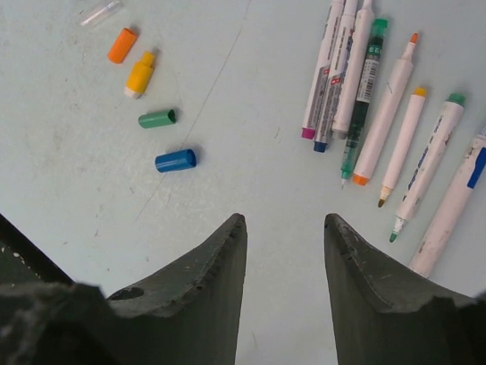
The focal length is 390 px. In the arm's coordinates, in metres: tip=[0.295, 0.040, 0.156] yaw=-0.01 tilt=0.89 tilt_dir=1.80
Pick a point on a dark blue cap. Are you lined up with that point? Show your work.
Dark blue cap: pixel (178, 160)
Spot straight below the gripper: (340, 194)
Offset right in the image ~ -0.130 m
Offset up in the image ~ 0.028 m
Image right, in the arm's axes = (cos(yaw), sin(yaw)) = (cos(-0.01), sin(-0.01)) = (1.000, -0.010)
Image up, in the arm's axes = (-sin(yaw), cos(yaw)) = (0.010, 1.000)
Move = offset right * image right + offset up * image up = -0.130 * (1.000, -0.010) + 0.028 * (0.010, 1.000) = (-0.130, 0.029) m
Target = tip + move = (0.295, 0.040) + (-0.130, 0.029) = (0.165, 0.069) m
Distance to move = sqrt((-0.130)**2 + 0.029**2) = 0.133 m
Lined up (within 0.02 m)? 0.133 >= 0.02, so no
